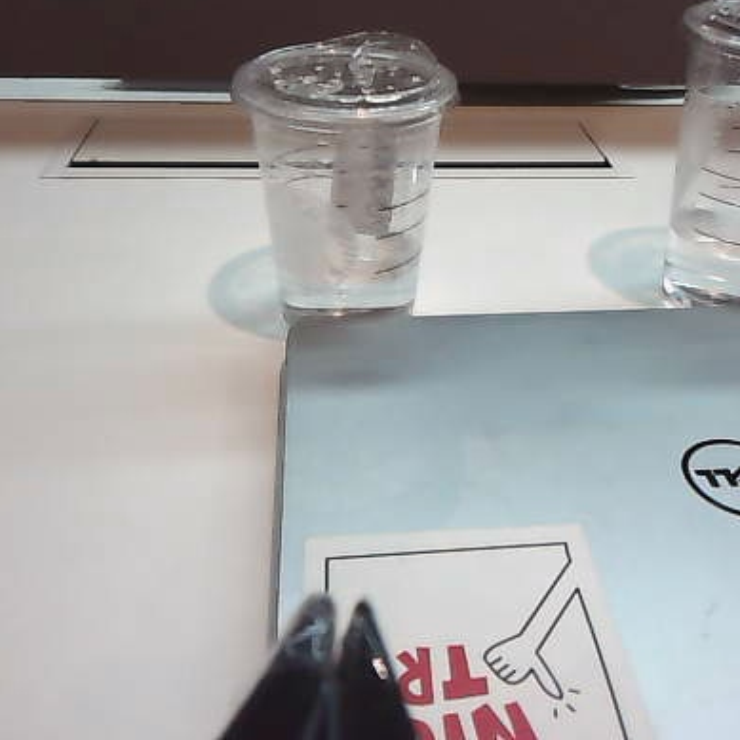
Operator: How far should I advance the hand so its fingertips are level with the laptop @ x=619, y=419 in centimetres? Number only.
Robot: 20.8
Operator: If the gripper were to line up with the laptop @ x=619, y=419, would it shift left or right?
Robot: right
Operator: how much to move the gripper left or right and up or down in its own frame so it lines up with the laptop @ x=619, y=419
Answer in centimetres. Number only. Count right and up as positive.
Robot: 8.4, -13.2
